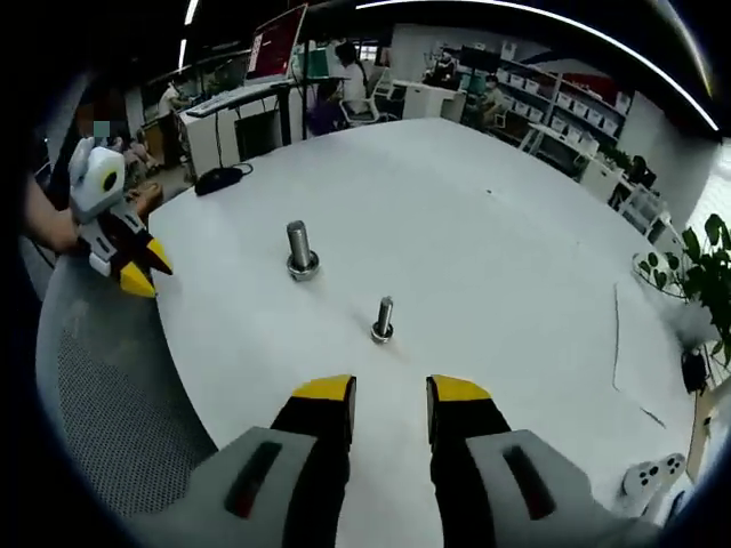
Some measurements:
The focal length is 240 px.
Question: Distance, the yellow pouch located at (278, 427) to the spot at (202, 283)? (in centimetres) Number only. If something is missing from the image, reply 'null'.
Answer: null

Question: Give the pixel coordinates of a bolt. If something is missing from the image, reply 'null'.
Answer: (383, 320)

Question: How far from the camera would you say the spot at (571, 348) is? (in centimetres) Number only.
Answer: 22.4

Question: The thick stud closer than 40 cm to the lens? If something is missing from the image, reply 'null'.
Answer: Yes.

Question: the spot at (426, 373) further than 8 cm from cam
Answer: Yes.

